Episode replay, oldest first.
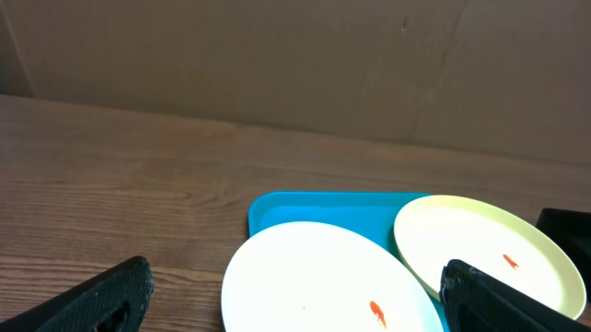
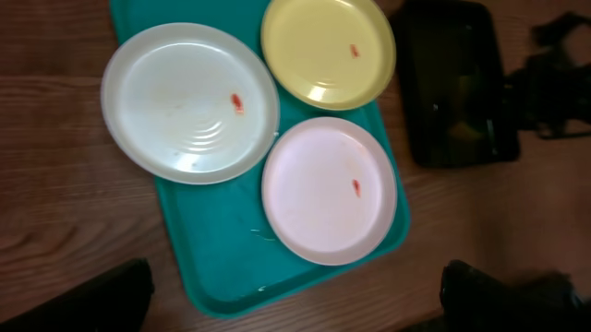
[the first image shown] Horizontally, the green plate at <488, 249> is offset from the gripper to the right.
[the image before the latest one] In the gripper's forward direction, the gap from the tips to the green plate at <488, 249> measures 7.9 inches.
